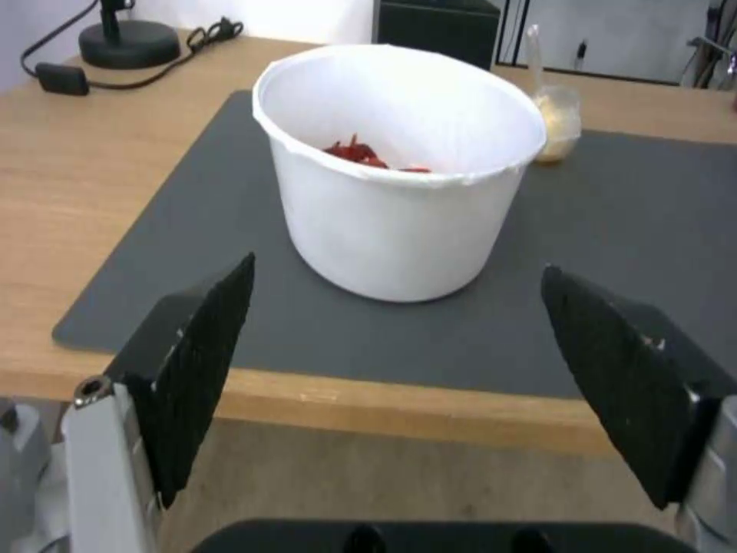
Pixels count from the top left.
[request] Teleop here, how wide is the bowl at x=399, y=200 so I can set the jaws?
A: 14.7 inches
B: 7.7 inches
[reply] B: 7.7 inches
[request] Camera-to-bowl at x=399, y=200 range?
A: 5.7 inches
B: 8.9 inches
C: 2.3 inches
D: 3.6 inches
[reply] B: 8.9 inches
